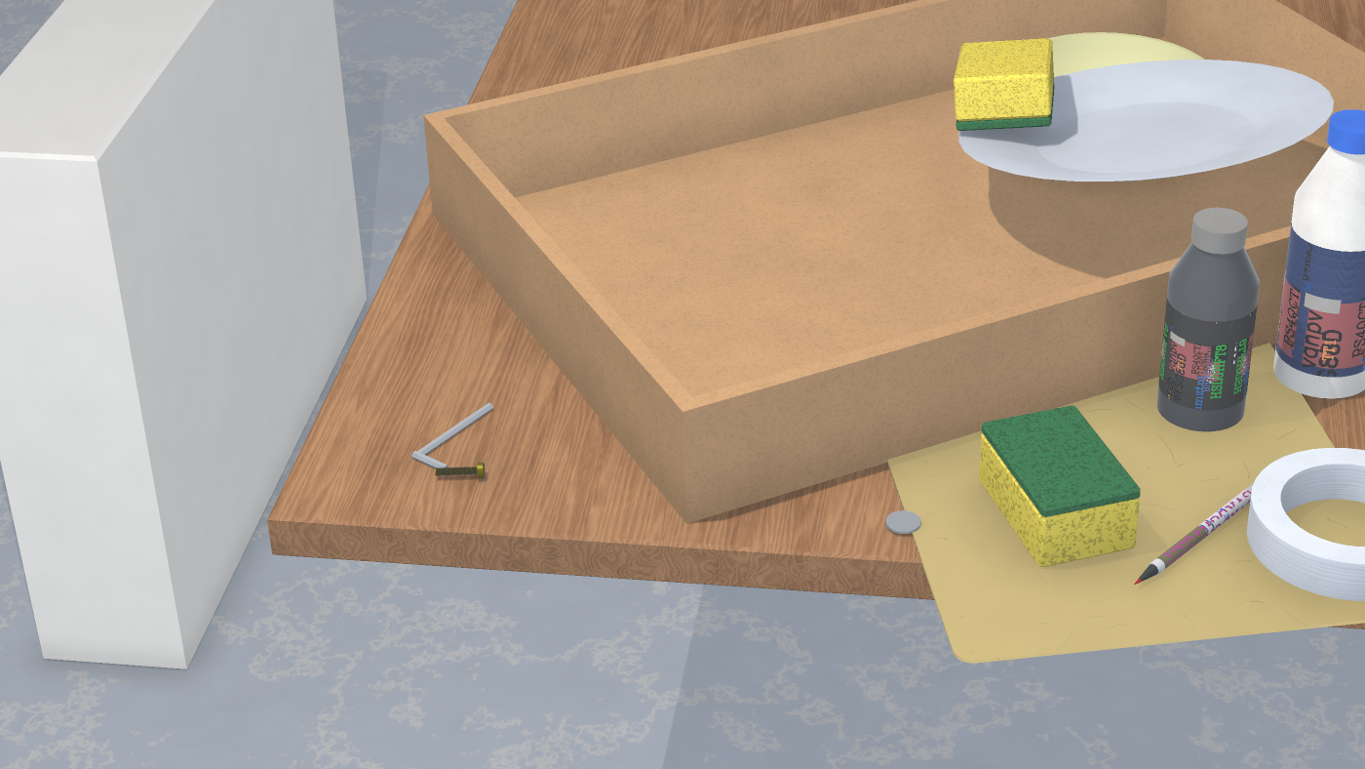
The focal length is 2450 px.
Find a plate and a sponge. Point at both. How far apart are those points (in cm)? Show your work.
Plate: at (1158, 121), depth ≈ 162.2 cm
Sponge: at (1004, 85), depth ≈ 159.0 cm
Gap in the image plane ≈ 10.8 cm
Depth gap = 162.2 − 159.0 = 3.2 cm
Total distance = √(gap in the image plane² + depth gap²) = √(10.8² + 3.2²) = 11.3 cm
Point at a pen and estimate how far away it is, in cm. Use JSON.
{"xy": [1196, 535], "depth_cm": 132.8}
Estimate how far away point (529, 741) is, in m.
2.616
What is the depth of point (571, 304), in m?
1.448
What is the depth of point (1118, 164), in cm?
155.8
